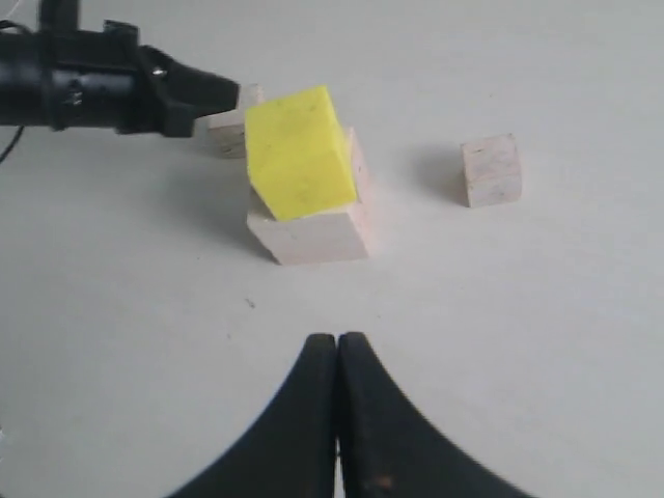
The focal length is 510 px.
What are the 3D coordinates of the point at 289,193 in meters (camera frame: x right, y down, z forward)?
(-0.027, -0.024, 0.348)

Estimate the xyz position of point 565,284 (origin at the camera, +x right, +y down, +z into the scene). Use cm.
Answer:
(17.3, 4.1, 37.7)

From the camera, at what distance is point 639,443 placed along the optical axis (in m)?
0.32

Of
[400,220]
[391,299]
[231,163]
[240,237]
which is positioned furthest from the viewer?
[231,163]

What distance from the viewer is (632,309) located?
1.172ft

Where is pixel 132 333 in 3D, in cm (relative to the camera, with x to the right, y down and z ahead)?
(-17.9, 9.5, 46.5)

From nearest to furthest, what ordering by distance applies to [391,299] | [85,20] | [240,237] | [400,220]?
[391,299] → [400,220] → [240,237] → [85,20]

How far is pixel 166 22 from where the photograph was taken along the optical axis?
0.68 metres

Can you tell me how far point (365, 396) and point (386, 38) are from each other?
1.703ft

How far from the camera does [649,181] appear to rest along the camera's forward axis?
1.299ft

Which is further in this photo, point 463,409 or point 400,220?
point 400,220

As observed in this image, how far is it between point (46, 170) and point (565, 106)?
22.14 inches

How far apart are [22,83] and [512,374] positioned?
0.38 m

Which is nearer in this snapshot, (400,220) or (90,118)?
(90,118)

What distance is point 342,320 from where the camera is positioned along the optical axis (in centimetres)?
41.3

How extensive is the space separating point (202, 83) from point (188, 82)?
0.043 feet

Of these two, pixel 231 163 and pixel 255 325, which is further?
pixel 231 163

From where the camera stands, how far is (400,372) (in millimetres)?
381

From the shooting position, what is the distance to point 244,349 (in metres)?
0.43

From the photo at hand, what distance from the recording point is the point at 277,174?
1.083 ft

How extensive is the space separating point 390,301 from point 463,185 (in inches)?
4.73

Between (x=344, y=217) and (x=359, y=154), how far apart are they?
2.76 inches

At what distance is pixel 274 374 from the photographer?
40.9 centimetres
